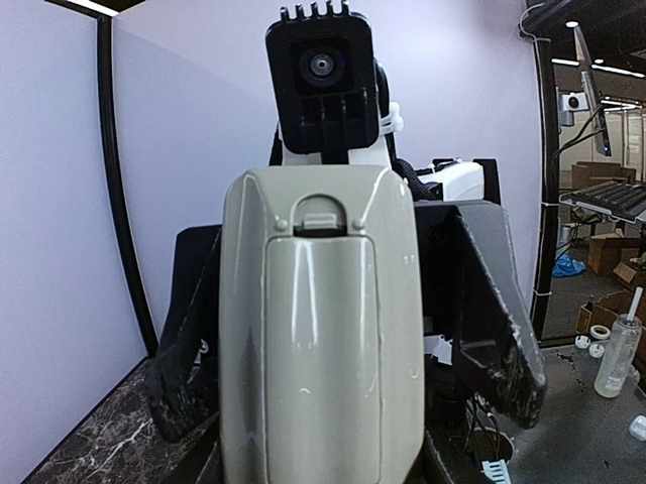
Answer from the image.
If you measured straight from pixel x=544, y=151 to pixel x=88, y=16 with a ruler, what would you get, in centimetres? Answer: 112.8 cm
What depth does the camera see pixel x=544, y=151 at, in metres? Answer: 0.589 m
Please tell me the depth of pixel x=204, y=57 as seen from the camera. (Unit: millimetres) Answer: 673 mm
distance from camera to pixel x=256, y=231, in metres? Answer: 0.079 m
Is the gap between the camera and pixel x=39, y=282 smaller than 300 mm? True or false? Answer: false
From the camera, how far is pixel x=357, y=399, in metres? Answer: 0.066 m
